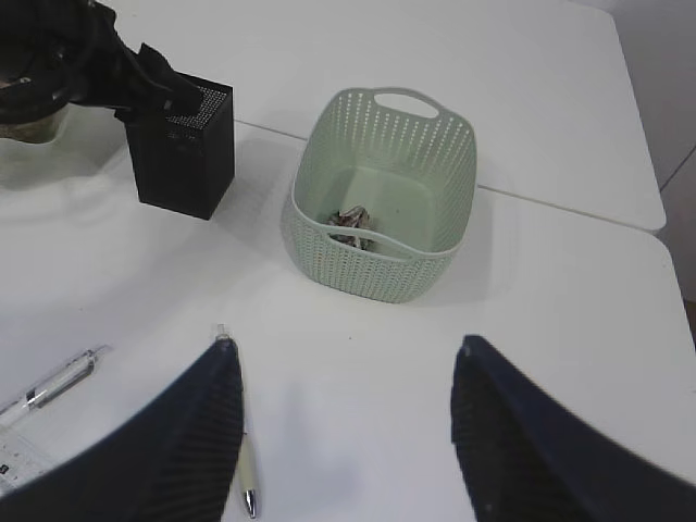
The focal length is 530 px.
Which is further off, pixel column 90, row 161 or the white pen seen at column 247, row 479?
Pixel column 90, row 161.
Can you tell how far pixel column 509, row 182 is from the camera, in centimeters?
62.8 cm.
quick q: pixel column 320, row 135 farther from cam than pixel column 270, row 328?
Yes.
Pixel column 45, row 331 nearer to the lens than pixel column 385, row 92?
Yes.
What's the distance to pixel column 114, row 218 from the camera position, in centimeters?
50.7 cm.
